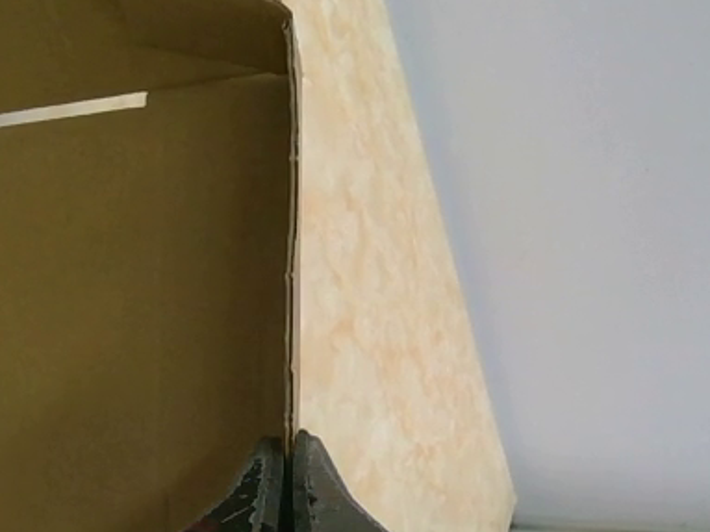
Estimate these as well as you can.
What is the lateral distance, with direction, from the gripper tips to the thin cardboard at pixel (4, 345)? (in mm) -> left: 70 mm
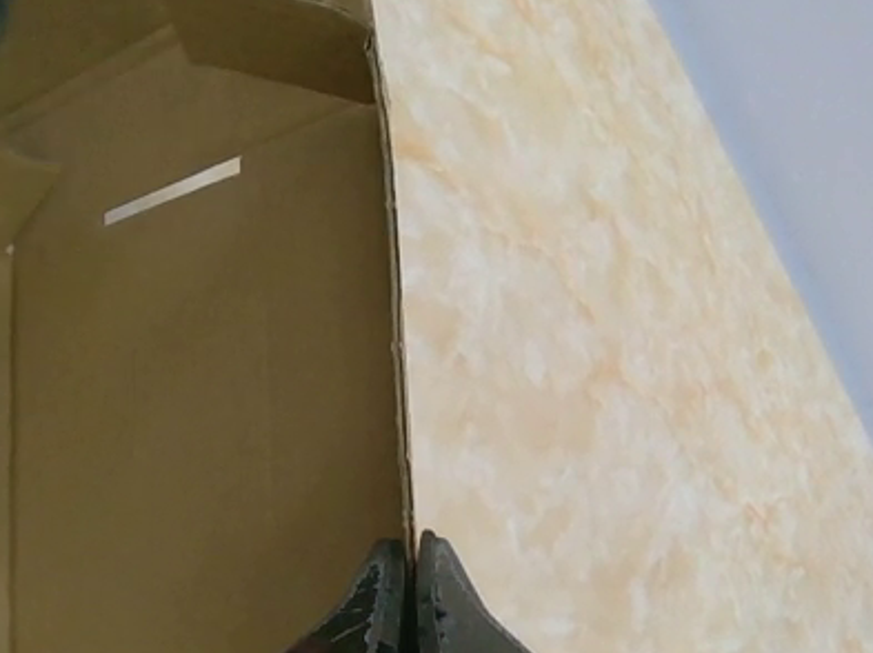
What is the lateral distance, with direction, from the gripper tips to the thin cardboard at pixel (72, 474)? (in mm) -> left: 87 mm
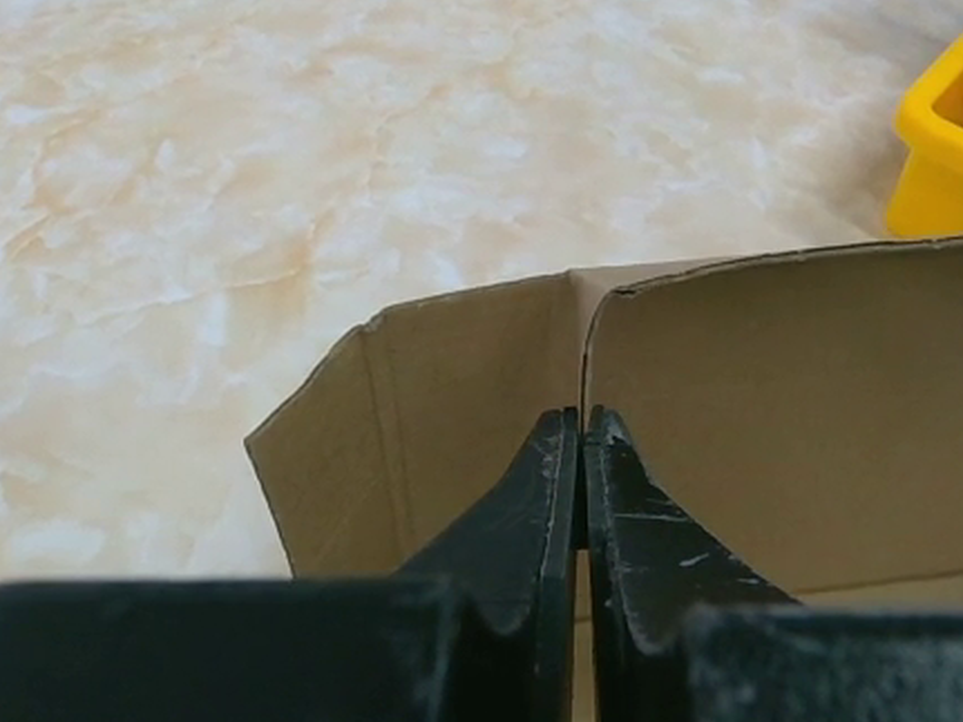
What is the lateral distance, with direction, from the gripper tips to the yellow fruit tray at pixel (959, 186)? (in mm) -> right: 145 mm
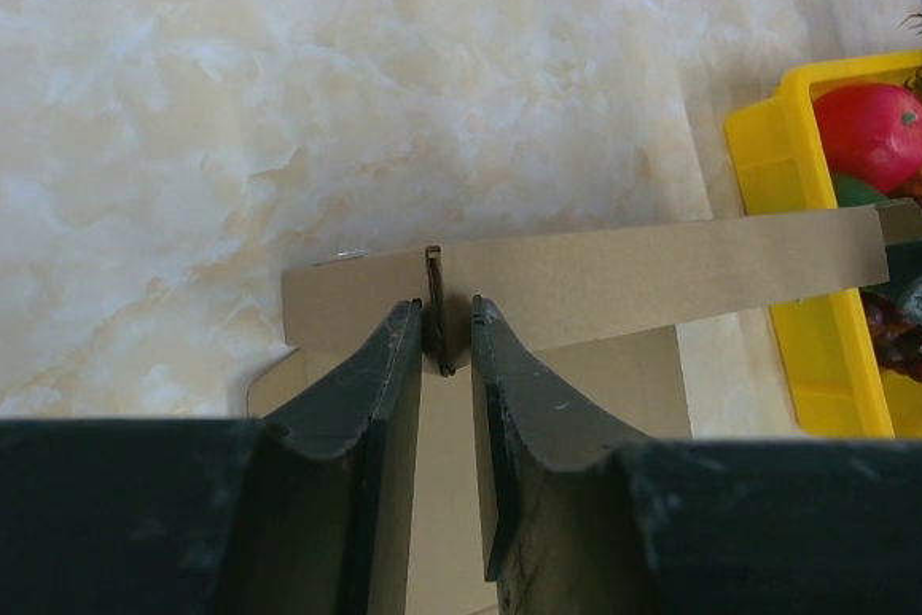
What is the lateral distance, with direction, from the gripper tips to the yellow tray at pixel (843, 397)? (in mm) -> right: 241 mm
